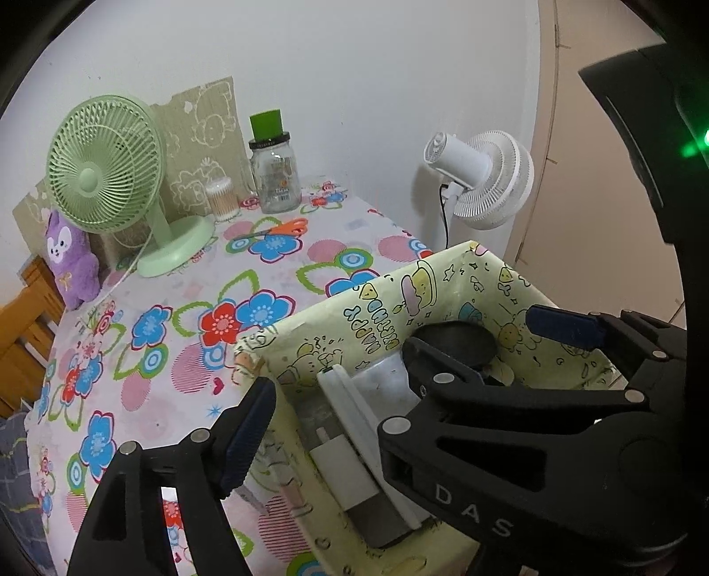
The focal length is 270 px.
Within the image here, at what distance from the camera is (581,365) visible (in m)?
0.14

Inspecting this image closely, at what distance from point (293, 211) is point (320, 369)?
1.181ft

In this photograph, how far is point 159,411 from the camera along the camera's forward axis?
0.694 feet

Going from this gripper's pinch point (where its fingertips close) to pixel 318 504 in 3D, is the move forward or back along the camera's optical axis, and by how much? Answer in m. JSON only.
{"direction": "back", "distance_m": 0.028}

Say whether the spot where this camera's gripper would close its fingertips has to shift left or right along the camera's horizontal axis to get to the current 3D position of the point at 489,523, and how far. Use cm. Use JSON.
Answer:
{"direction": "right", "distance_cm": 2.7}

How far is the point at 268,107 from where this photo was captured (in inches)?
16.62

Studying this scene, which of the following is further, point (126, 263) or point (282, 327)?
point (126, 263)

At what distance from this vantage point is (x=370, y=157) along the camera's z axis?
2.013 feet

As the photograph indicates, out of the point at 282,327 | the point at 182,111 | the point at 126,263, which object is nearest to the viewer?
the point at 282,327

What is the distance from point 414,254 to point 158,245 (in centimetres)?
43.8

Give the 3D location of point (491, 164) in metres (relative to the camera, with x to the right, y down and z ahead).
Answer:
(0.331, -0.358, 0.545)

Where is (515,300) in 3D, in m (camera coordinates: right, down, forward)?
(0.116, -0.007, 0.176)

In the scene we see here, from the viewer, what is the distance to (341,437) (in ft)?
0.52

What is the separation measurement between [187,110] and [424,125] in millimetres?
590

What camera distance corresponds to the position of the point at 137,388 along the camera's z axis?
22.7cm

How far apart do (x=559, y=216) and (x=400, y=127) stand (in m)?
0.74

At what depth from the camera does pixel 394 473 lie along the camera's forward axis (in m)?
0.06

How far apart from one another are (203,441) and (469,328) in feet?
0.68

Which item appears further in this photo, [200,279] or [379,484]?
[200,279]

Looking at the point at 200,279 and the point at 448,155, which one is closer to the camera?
the point at 200,279

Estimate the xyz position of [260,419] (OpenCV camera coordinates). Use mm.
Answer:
(-36, 41, 91)

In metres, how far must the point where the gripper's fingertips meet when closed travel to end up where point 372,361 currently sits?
0.09

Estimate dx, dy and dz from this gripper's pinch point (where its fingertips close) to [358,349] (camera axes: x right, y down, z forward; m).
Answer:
(0.001, -0.006, 0.064)

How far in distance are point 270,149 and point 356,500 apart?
1.539ft

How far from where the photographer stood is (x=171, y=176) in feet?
1.34

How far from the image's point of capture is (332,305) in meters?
0.16

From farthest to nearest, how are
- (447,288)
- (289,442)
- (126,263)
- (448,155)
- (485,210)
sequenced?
(485,210), (448,155), (126,263), (447,288), (289,442)
